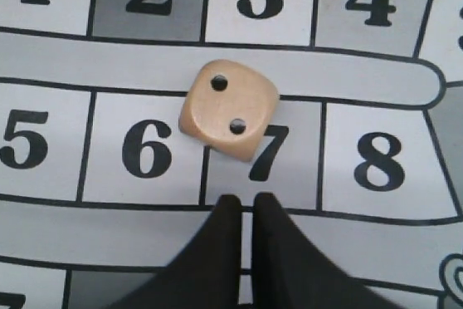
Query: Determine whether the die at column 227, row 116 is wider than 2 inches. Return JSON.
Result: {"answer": false}
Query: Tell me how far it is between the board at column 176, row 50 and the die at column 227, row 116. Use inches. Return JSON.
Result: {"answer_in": 1.9}
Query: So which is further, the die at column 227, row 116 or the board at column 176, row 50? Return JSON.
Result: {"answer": "board"}
